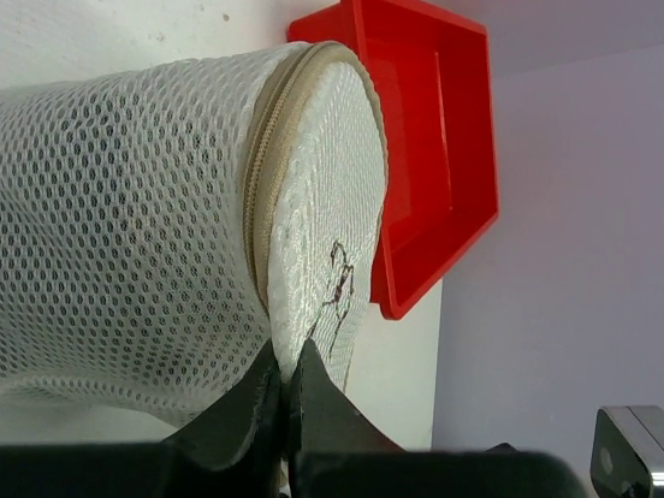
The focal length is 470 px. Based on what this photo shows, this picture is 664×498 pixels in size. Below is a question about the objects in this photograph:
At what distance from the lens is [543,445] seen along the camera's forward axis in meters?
0.704

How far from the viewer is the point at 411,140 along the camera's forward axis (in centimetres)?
65.8

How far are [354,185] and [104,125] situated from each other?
8.1 centimetres

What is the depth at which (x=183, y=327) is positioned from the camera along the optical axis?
148 mm

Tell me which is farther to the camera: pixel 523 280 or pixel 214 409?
pixel 523 280

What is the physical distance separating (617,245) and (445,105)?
13.39 inches

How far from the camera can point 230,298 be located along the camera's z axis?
13.8cm

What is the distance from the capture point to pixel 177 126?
134 millimetres

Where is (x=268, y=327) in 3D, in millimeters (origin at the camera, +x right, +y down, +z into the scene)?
(-18, 23, 133)

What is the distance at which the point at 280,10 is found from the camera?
41.6 centimetres

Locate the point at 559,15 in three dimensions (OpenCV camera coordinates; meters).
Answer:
(0.325, -0.333, 0.681)

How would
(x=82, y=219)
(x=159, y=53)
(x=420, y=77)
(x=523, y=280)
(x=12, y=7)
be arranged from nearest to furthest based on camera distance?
(x=82, y=219)
(x=12, y=7)
(x=159, y=53)
(x=420, y=77)
(x=523, y=280)

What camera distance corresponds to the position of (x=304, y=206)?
0.124 meters

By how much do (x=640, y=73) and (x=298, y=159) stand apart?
0.822 metres

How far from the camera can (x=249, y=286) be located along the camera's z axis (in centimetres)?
13.1

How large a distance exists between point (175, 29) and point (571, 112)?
26.95 inches

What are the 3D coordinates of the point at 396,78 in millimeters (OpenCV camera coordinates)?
(83, -220, 615)

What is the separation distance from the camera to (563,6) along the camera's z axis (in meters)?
0.665

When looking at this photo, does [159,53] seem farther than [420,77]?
No

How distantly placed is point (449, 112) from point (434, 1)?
0.164 metres

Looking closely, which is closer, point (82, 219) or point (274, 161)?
point (274, 161)

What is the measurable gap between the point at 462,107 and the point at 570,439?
0.534 metres

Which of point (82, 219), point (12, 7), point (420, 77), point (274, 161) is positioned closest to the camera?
point (274, 161)
